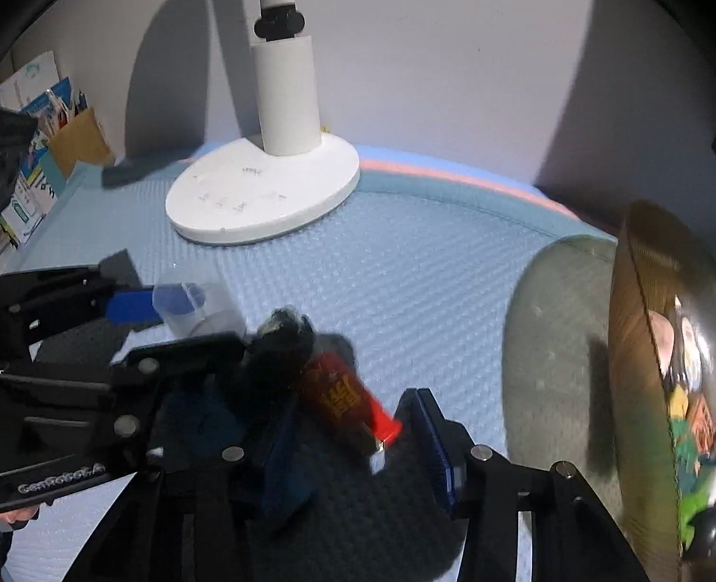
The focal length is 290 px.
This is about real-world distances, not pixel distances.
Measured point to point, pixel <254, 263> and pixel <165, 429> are 105 millimetres apart.
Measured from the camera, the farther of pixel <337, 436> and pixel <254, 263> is pixel <254, 263>.
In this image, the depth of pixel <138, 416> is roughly 62 millimetres.
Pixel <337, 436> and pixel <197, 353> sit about 66 millimetres from each other.
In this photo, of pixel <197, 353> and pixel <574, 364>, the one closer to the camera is pixel <197, 353>.
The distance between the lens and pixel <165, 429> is 107 millimetres.
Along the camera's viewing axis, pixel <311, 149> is 221 millimetres out.
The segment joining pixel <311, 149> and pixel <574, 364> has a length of 240 millimetres.
